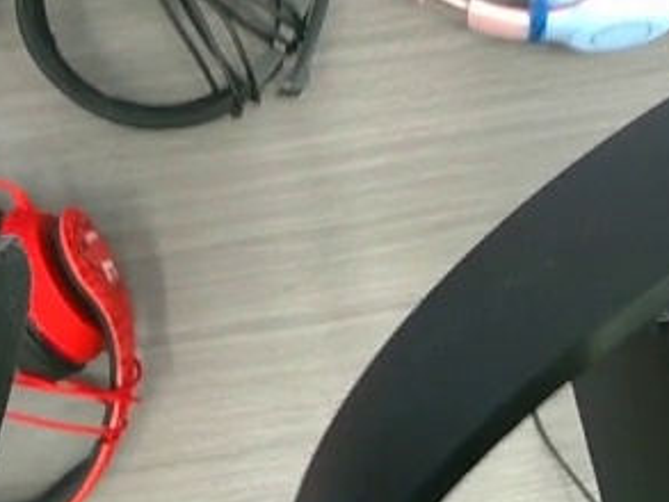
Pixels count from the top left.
Question: Which sits in front relative to the camera, the headband located at 571,281 or point 229,345?
[A] the headband located at 571,281 [B] point 229,345
Answer: A

Question: Give me the difference in range between point 83,133 and point 375,500, the first being farther.
[A] 42 centimetres [B] 4 centimetres [C] 9 centimetres [D] 19 centimetres
Answer: A

Question: I wonder if point 293,131 is further away from the camera than point 544,293.
[A] No [B] Yes
Answer: B

